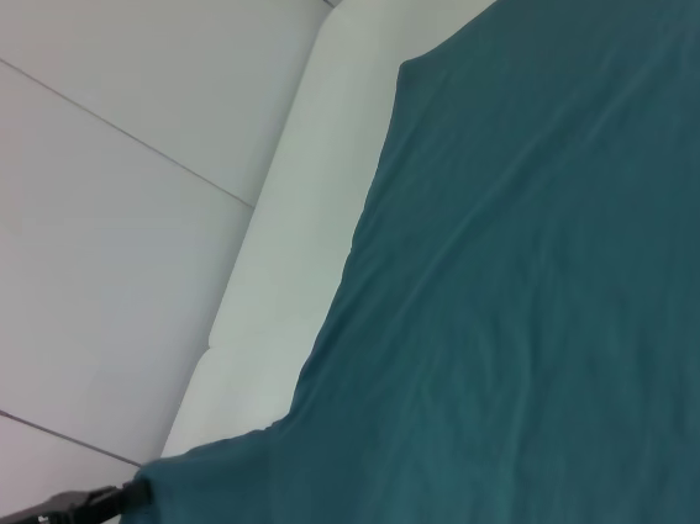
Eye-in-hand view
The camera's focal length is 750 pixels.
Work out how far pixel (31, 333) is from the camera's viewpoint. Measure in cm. Estimated at 84.3 cm.
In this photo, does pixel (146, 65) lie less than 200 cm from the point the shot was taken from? yes
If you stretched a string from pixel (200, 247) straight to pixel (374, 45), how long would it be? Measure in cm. Close to 34.2 cm.
